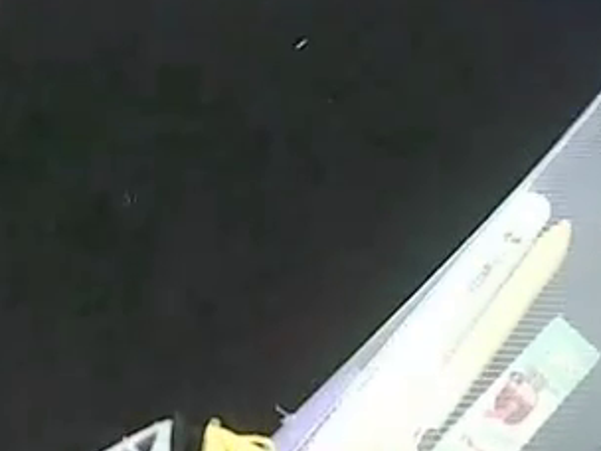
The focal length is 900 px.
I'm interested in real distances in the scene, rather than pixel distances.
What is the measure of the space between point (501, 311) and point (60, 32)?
162 mm

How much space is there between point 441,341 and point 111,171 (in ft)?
0.357

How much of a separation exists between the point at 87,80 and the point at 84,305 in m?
0.077

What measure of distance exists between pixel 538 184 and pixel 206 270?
117 millimetres

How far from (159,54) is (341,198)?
7.6 cm

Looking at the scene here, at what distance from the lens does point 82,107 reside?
272mm

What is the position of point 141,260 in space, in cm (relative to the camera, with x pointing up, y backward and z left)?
(-1.0, -25.3, 4.5)

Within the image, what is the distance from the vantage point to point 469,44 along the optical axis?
1.073ft

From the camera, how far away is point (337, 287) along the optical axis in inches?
10.45

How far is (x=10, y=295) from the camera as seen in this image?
0.779ft

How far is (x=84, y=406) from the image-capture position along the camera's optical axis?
0.229m

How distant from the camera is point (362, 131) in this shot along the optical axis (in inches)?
11.65

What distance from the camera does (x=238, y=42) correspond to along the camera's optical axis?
0.301 m

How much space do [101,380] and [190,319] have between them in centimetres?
3.0

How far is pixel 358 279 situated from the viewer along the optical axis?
0.269m

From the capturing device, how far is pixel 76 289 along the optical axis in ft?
0.798

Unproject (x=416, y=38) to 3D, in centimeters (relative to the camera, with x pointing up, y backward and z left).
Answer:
(6.5, -32.1, -4.0)

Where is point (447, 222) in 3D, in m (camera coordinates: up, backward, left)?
(0.001, -0.287, -0.046)
